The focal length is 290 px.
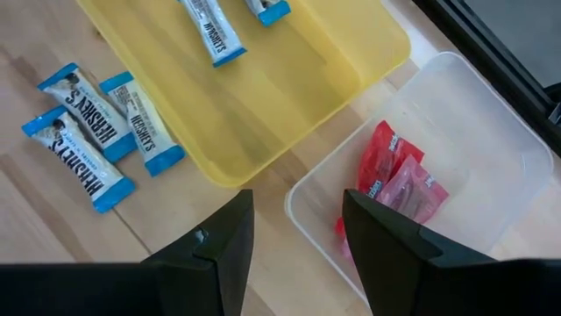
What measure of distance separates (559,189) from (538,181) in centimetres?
2.3

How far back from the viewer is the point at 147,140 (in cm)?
22.9

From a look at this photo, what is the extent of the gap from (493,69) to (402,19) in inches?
4.14

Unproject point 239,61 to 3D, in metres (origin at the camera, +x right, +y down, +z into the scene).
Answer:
(-0.036, -0.089, 0.268)

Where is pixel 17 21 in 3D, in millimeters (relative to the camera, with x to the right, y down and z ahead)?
(-228, -118, 248)

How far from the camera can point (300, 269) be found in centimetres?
24.2

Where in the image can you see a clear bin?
(491,114)

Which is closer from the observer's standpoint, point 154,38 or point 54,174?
point 54,174

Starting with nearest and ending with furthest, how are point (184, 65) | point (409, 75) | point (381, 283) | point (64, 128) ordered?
1. point (381, 283)
2. point (64, 128)
3. point (184, 65)
4. point (409, 75)

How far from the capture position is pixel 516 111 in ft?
0.98

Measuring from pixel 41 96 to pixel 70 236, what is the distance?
121 mm

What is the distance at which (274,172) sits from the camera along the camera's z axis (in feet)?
0.83

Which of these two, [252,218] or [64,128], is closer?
[252,218]

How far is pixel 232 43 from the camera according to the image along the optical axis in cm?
25.3

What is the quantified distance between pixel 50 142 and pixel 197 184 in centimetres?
11.6

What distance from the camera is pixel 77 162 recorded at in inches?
8.71

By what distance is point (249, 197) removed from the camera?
95 millimetres

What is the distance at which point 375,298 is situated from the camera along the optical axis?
0.269 feet
